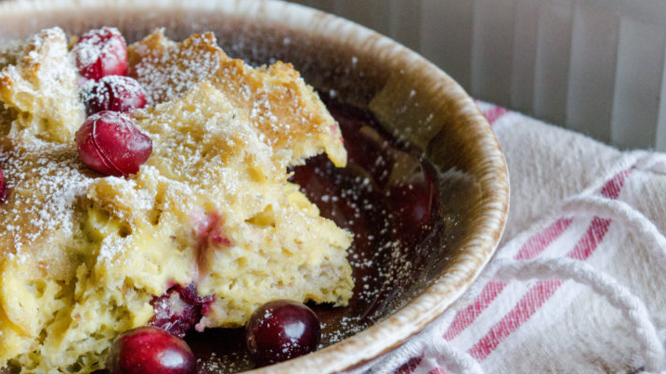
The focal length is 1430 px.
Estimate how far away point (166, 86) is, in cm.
32.8
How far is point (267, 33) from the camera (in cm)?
36.5
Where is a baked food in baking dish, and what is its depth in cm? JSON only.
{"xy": [124, 222], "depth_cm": 29.2}
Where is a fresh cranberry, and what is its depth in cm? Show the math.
Location: (150, 358)
Endpoints: (109, 355), (194, 361)
Span in pixels = sqrt((194 - 109)**2 + (361 - 355)**2) = 85 px
True span ~ 1.7 cm
Distance from the camera = focal length * true span / span in pixels = 1430 * 1.7 / 85 = 28.6 cm
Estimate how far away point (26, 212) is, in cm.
29.5
